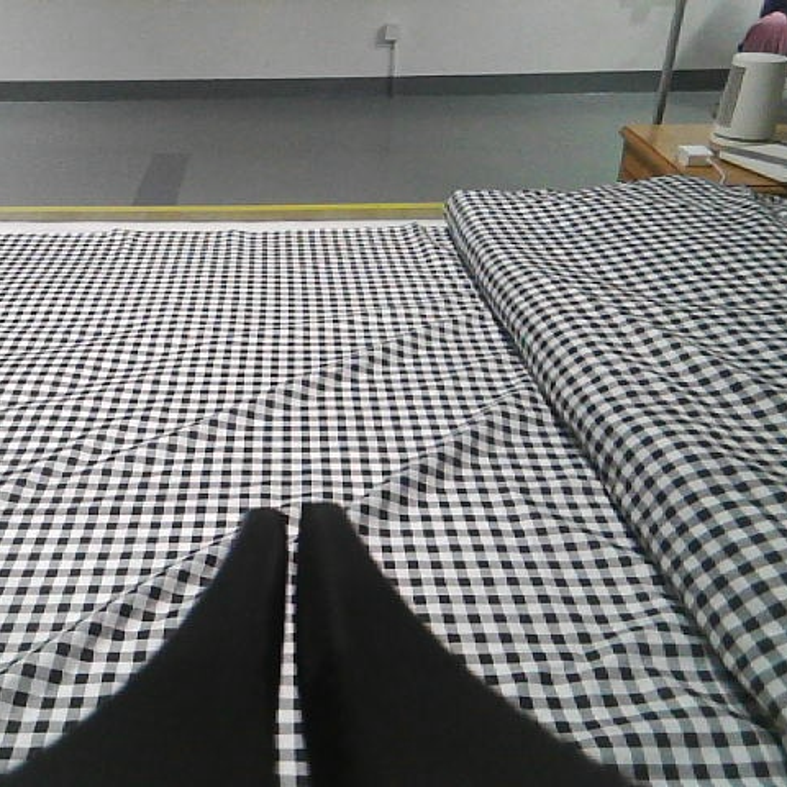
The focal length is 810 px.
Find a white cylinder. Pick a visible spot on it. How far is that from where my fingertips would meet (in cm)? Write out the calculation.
Where the fingertips would meet: at (295, 563), depth: about 12.0 cm
White cylinder: at (746, 118), depth: about 183.0 cm
Ahead = object depth - fingertip depth = 183.0 - 12.0 = 171.0 cm
Right of the fingertips: about 101.4 cm
Down from the fingertips: about -57.5 cm
Total distance = sqrt(ahead^2 + right^2 + down^2) = sqrt(171.0^2 + 101.4^2 + (-57.5)^2) = 207.0 cm
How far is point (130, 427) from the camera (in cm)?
92.0
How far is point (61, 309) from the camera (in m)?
1.199
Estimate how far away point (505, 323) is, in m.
1.071
